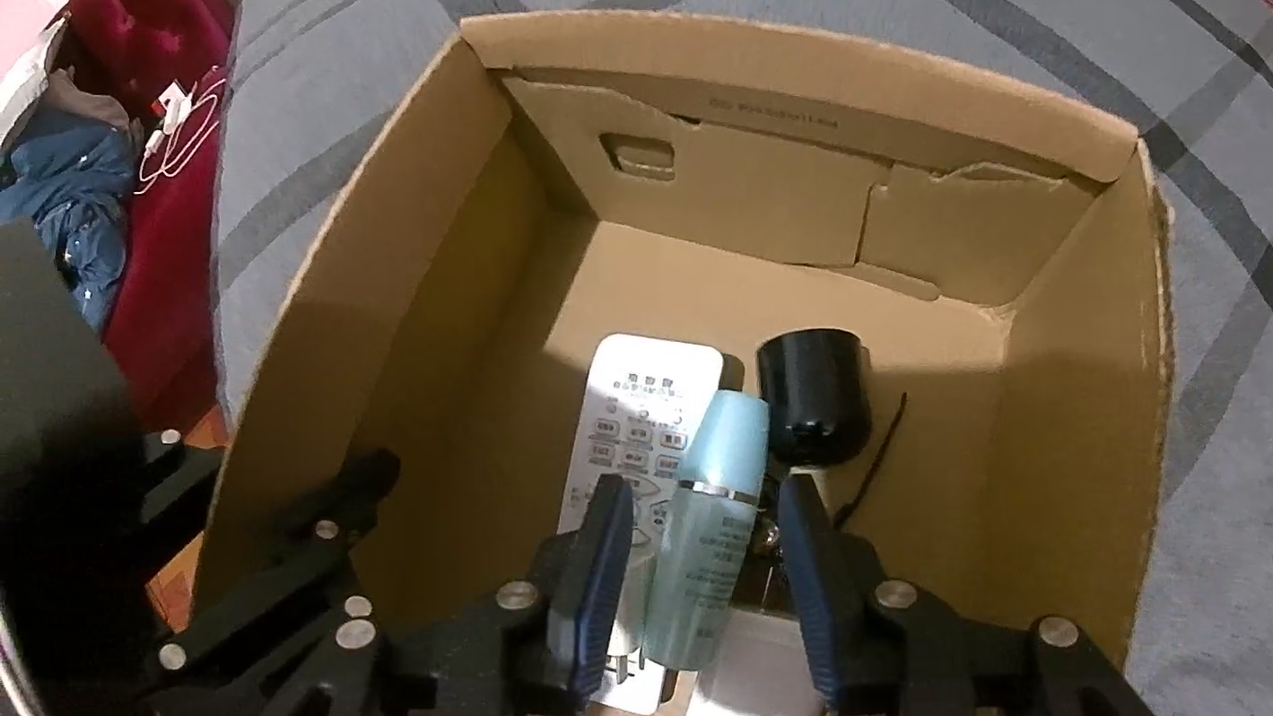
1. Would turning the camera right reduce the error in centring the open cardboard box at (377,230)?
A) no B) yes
A)
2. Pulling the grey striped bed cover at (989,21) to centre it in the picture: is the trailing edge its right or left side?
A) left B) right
B)
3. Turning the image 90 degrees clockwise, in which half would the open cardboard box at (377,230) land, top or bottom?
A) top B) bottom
A)
